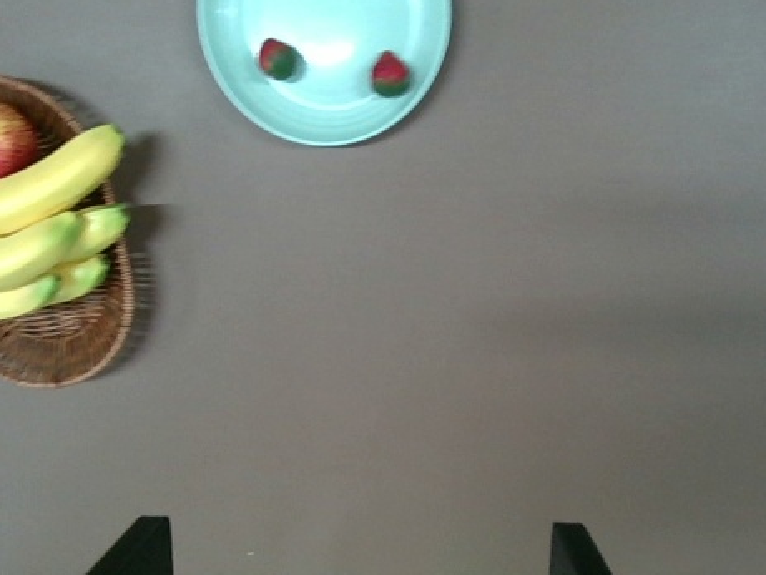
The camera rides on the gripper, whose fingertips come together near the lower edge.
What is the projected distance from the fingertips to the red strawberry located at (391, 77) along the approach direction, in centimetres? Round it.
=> 36 cm
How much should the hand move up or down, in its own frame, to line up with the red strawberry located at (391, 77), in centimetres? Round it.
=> up by 22 cm
